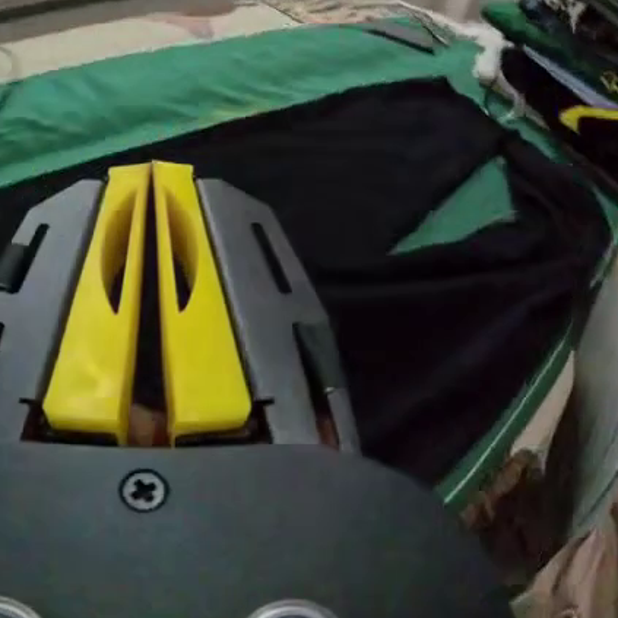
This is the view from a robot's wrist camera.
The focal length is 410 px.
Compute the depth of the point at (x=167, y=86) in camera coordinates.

about 474 millimeters

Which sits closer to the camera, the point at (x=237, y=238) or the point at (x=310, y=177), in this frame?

the point at (x=237, y=238)

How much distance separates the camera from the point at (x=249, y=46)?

about 591 millimeters

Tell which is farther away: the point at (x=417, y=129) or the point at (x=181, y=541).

the point at (x=417, y=129)

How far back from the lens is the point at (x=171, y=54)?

about 524 millimeters

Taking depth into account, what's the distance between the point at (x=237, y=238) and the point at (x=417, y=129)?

about 553 millimeters

